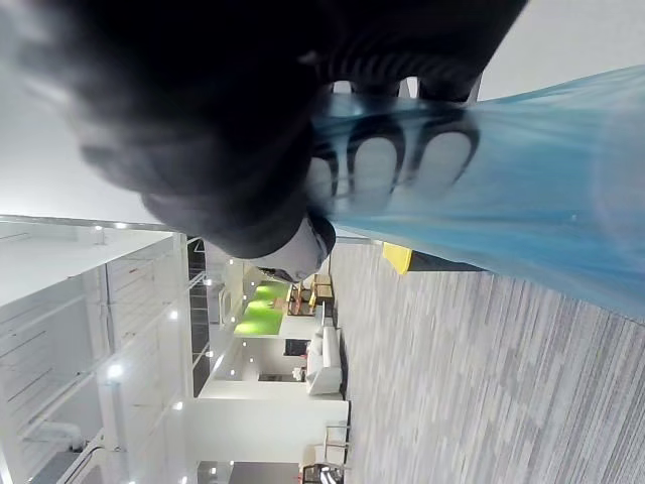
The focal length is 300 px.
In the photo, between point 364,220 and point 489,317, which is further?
point 489,317

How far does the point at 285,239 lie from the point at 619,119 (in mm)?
101

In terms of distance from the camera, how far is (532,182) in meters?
0.092

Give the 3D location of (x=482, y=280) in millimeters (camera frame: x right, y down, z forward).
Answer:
(752, 124, 1370)

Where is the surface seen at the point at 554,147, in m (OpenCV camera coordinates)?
(0.072, -0.032, 0.091)

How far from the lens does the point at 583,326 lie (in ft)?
2.795

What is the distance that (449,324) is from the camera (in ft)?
5.414

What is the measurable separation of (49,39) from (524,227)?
0.116 m

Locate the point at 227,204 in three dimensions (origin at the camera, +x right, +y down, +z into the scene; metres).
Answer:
(-0.022, -0.012, 0.078)

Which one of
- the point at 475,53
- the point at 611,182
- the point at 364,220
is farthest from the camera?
the point at 364,220

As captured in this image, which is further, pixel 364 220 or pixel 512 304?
pixel 512 304

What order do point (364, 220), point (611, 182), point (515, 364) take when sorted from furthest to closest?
point (515, 364) → point (364, 220) → point (611, 182)

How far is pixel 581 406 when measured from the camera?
834 millimetres

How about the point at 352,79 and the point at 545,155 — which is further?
the point at 545,155

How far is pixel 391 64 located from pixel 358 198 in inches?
2.12

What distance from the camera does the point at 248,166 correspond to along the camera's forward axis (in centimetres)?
7.3

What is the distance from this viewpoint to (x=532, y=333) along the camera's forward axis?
1045mm

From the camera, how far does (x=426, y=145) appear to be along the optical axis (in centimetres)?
9.7

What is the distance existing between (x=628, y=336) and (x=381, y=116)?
995mm

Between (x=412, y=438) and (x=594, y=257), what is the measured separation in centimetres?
241.1

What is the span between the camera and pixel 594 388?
80.1cm

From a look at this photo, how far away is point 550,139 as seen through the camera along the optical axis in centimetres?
9.2
